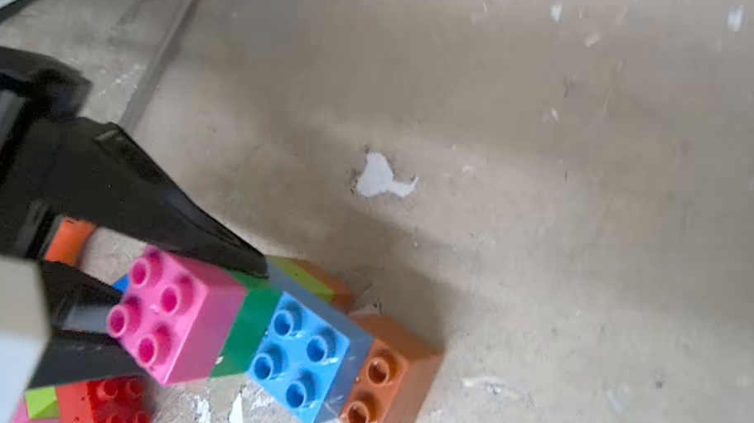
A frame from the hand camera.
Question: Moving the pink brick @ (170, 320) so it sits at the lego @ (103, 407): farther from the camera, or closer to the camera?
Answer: farther

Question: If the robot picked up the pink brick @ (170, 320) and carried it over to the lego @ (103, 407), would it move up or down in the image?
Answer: down

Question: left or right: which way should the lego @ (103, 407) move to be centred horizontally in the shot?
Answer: right

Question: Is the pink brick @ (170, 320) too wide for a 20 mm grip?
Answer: Yes

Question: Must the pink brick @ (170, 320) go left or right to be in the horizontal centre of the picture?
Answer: right

